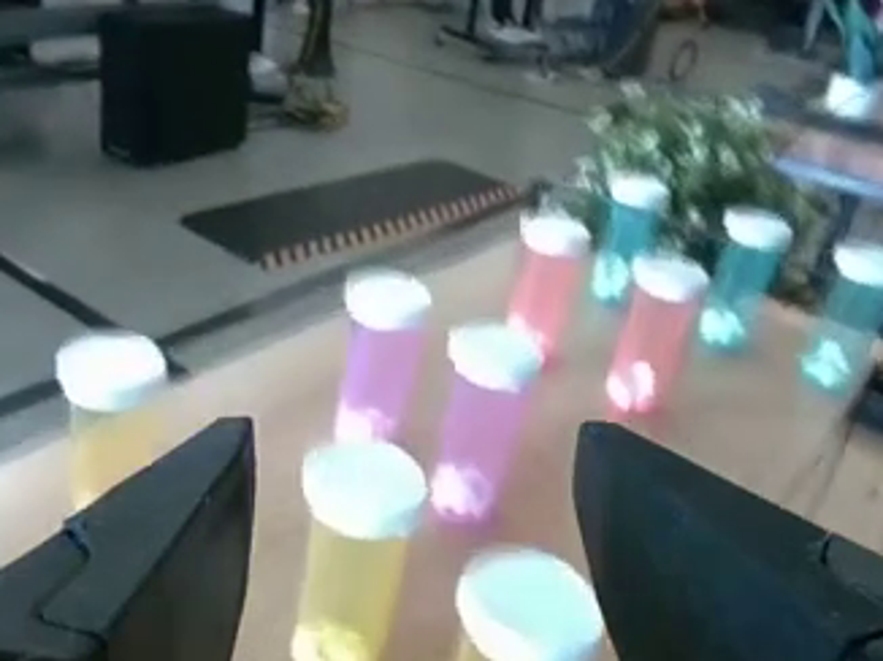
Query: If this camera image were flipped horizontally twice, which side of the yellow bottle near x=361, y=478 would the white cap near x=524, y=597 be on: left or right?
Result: right
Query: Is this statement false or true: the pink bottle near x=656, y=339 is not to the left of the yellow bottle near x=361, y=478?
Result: true
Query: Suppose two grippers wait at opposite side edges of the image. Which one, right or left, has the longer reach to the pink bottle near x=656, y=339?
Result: left
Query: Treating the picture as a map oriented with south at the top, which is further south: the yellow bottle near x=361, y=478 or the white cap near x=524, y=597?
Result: the yellow bottle
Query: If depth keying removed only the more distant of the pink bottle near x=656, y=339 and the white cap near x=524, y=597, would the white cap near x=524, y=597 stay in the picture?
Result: yes
